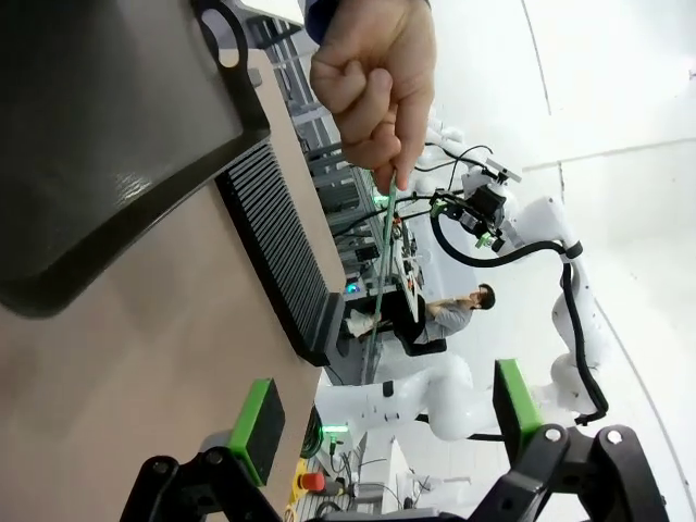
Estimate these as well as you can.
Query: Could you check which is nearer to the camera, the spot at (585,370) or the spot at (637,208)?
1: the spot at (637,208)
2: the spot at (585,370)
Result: 2
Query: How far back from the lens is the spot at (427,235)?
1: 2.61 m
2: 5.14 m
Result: 1
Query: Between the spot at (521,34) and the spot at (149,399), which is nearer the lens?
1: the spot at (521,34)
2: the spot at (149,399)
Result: 2
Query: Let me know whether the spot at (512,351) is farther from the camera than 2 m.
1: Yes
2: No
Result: 1
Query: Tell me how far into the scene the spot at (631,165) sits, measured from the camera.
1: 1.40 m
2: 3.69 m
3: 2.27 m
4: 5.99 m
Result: 2
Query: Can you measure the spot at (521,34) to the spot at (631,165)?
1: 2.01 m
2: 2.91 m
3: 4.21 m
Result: 1
